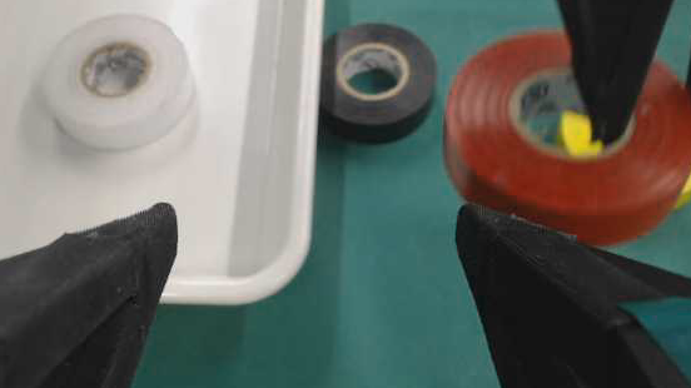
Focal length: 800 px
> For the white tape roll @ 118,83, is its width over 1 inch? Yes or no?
yes
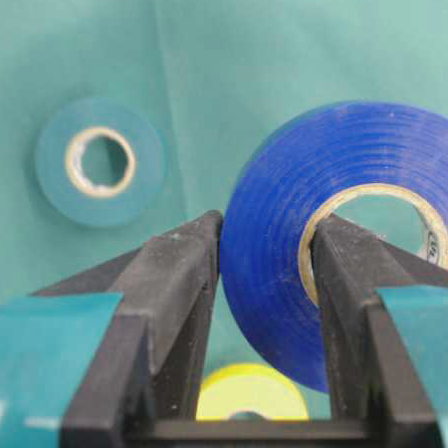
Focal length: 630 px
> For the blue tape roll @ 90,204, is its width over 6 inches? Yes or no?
no
